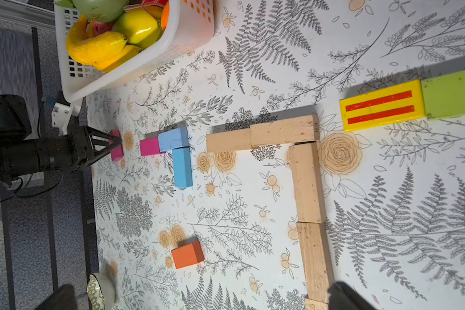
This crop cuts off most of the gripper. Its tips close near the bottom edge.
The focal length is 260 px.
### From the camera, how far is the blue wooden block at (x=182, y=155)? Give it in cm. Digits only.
40.1

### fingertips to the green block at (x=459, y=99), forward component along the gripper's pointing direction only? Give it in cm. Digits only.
11.7

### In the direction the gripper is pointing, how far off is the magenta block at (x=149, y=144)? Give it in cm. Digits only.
35.2

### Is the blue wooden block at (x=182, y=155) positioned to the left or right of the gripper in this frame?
left

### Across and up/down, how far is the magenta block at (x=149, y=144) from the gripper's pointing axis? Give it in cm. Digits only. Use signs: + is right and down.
(-9.4, +10.6)

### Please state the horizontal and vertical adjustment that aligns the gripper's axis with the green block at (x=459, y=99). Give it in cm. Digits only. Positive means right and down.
(+18.3, -3.8)

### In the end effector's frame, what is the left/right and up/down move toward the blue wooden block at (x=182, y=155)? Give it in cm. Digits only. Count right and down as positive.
(-3.0, +9.6)

